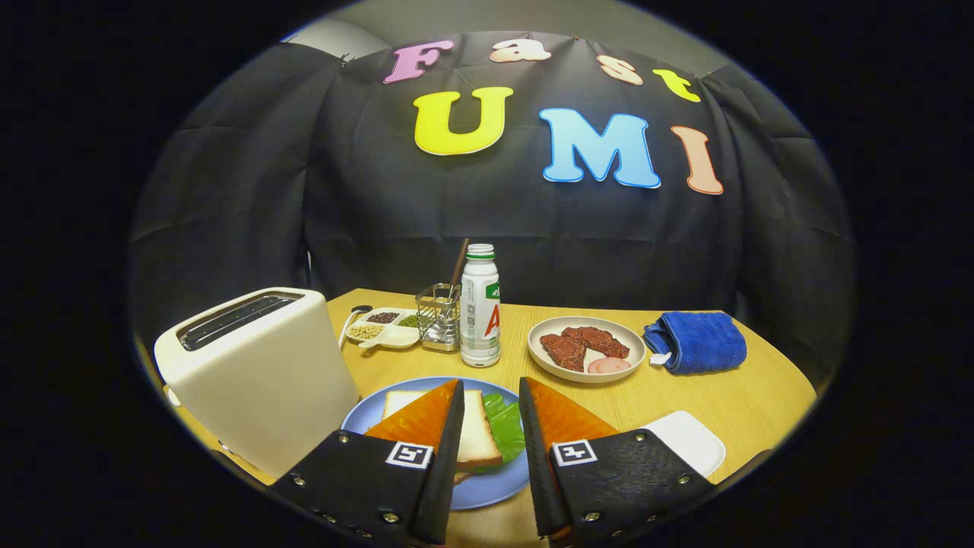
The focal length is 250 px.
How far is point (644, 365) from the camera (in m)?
0.344
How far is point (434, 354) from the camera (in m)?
0.399
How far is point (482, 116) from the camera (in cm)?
58.9
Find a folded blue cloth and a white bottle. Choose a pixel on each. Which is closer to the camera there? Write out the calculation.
Folded blue cloth: at (696, 342), depth ~ 29.3 cm
White bottle: at (480, 312), depth ~ 34.0 cm
Compare the depths: 29.3 < 34.0
Closer to the camera: folded blue cloth
